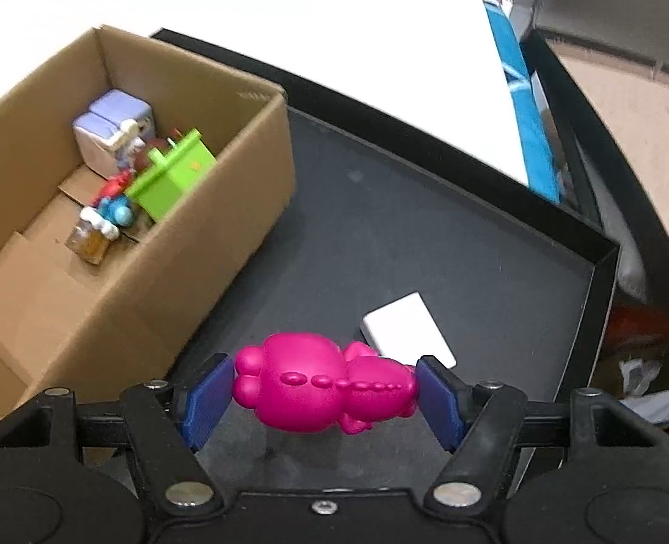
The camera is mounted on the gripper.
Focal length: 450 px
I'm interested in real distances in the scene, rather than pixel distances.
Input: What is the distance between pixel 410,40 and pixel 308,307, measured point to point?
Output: approximately 30.1 cm
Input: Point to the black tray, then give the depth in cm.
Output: 525,241, 31.6 cm
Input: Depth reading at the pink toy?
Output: approximately 13.7 cm
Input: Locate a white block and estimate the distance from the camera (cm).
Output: 409,329, 25.7 cm
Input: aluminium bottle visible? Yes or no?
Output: no
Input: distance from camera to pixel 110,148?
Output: approximately 26.2 cm
